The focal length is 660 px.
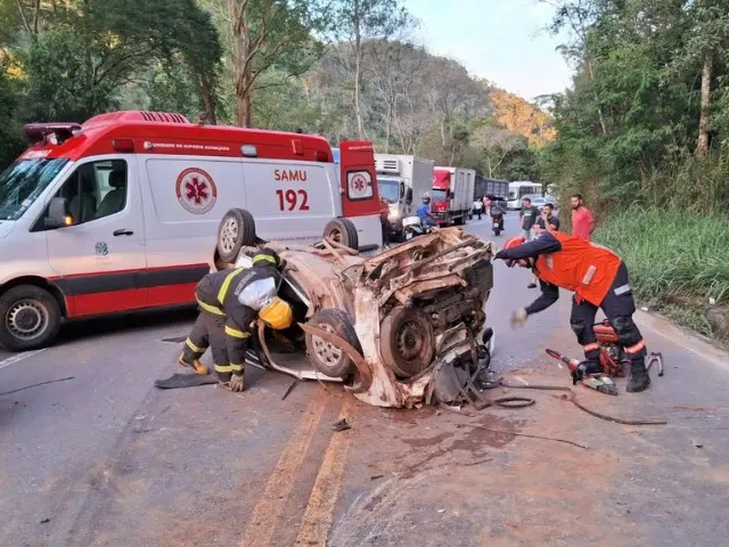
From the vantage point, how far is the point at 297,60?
27.9 m

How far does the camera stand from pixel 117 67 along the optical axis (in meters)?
20.0

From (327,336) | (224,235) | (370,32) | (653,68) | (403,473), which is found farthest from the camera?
(370,32)

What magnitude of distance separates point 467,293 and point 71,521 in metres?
3.31

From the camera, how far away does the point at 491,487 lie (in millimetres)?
3695

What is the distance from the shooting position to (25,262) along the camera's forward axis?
6796mm

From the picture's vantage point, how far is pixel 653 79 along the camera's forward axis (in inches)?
568

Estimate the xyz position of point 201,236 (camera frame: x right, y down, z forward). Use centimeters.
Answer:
(-198, -45, 809)

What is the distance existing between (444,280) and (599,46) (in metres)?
15.3

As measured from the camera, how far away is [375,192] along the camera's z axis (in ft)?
37.0

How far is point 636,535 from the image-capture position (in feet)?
10.4

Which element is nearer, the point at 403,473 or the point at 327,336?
the point at 403,473

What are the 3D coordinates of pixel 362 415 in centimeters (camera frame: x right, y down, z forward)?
(-1, 107, 497)

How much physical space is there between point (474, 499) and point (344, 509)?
70 cm

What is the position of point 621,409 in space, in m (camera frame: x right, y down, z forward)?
(2.00, 1.06, 5.09)

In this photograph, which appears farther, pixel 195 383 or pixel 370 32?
pixel 370 32

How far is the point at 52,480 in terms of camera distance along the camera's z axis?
3.85 m

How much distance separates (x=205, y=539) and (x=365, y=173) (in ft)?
27.7

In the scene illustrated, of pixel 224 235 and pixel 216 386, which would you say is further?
pixel 224 235

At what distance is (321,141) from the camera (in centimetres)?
974

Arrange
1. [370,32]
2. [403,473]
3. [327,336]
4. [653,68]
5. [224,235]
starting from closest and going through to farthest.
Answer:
[403,473], [327,336], [224,235], [653,68], [370,32]

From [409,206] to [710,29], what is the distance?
11.8 metres

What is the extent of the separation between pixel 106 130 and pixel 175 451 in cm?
447
